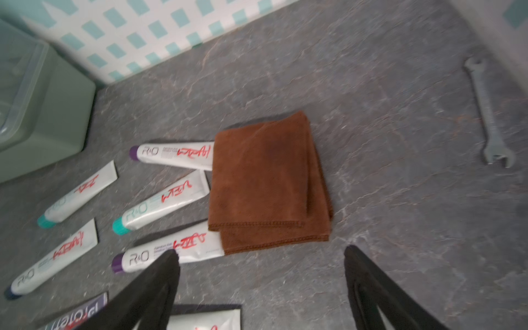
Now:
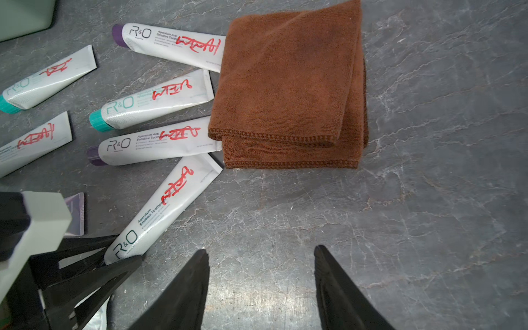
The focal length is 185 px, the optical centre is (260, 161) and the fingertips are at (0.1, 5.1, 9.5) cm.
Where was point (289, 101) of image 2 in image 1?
[266, 192]
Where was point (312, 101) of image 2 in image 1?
[282, 190]
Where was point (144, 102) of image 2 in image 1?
[155, 205]
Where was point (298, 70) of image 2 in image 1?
[268, 166]
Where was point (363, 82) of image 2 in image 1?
[318, 168]
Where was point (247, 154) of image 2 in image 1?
[240, 240]
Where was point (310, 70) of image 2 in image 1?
[277, 165]
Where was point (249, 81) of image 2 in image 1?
[234, 179]
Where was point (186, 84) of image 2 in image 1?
[187, 184]
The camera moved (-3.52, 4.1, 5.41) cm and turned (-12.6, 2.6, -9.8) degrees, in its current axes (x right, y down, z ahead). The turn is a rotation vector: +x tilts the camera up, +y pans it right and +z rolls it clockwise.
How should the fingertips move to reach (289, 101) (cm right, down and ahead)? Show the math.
Same point in image 1: (266, 192)
Lens distortion: small, but non-square pixels can throw off triangulation
Depth by eye ≈ 18.7 cm
Right of the camera ≈ 3.0 cm
Down from the camera ≈ -5.6 cm
From the fingertips = (right, down, depth) - fingertips = (3.0, -5.6, 18.7) - (0.1, 5.1, 9.5) = (2.9, -10.7, 9.2) cm
Between the fingers? no
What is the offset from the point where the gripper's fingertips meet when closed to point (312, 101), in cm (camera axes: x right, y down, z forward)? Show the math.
Same point in image 1: (282, 190)
Lens distortion: small, but non-square pixels can throw off triangulation
Depth by eye ≈ 17.8 cm
Right of the camera ≈ 5.1 cm
Down from the camera ≈ -5.4 cm
From the fingertips = (right, down, depth) - fingertips = (5.1, -5.4, 17.8) - (0.1, 5.1, 9.5) = (5.0, -10.5, 8.3) cm
Between the fingers? no
